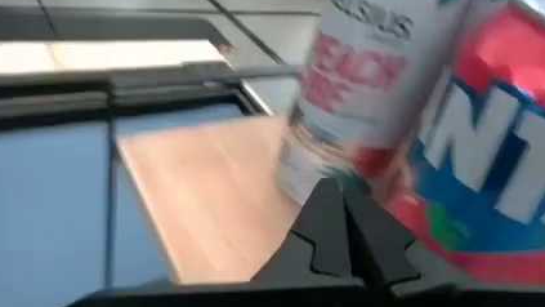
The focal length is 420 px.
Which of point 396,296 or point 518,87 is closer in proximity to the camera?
point 396,296

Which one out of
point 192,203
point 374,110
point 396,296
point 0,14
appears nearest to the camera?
point 396,296

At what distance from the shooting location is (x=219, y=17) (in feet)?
9.816

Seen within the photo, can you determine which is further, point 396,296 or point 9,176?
point 9,176

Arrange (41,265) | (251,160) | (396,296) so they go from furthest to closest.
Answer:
(41,265) → (251,160) → (396,296)

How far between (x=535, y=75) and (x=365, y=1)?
6.2 centimetres

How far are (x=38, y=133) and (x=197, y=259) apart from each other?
340mm

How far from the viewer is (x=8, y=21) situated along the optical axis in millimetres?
2226

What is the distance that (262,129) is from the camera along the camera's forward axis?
0.795 feet

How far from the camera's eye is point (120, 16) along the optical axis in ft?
8.569

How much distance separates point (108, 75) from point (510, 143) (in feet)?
1.571

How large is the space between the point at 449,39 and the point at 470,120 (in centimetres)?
4.9

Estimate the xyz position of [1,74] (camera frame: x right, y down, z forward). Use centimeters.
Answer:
(-27.9, -8.3, 44.9)

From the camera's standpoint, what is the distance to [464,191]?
0.360ft

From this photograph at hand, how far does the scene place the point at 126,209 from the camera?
375mm

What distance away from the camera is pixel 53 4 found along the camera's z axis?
246.9cm

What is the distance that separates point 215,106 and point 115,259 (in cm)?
24.0

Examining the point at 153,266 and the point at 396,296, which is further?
the point at 153,266

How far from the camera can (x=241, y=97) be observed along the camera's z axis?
1.733 ft

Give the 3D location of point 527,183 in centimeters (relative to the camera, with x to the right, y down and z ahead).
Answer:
(6.3, 0.8, 9.9)

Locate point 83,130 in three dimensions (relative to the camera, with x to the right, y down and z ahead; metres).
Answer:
(-0.197, -0.024, 0.451)

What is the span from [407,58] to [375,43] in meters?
0.013

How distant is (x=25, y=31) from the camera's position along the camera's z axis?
85.80 inches
